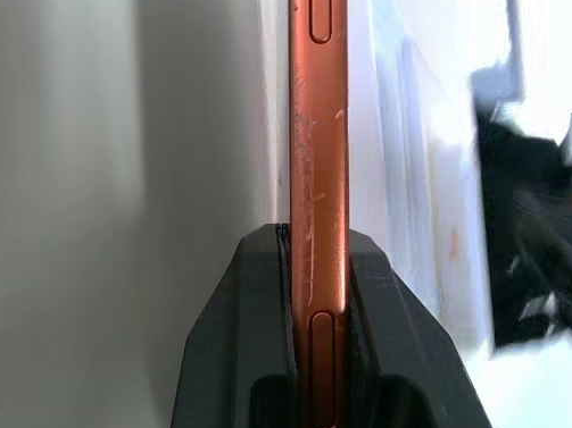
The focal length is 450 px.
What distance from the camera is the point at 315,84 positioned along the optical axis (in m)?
0.07

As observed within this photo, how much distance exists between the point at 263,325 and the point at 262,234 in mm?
22

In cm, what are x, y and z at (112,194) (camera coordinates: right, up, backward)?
(-3.5, 0.4, -8.7)

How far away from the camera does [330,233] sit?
0.07 metres

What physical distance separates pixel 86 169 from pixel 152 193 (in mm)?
16

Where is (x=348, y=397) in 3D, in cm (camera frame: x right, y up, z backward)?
(0.9, -2.7, -6.6)

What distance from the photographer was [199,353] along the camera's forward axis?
0.06m

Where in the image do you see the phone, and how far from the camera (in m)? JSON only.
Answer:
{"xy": [317, 152], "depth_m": 0.069}

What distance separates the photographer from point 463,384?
60 millimetres

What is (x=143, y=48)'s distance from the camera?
3.84 inches

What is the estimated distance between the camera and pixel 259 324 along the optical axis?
0.06m

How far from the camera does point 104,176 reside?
0.283 ft

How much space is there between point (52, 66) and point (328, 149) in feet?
0.17

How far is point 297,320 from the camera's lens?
0.07 m
